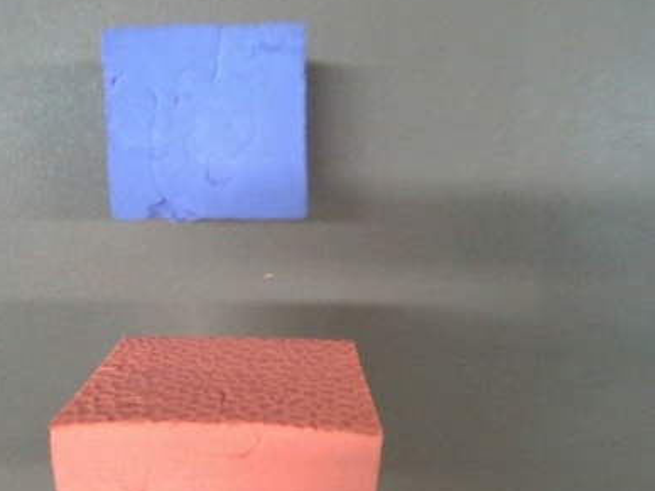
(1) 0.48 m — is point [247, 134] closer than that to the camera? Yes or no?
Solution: yes
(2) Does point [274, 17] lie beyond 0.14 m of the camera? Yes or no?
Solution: yes
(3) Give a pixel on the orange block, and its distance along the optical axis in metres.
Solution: [216, 447], 0.116 m
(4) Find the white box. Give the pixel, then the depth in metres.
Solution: not in the image
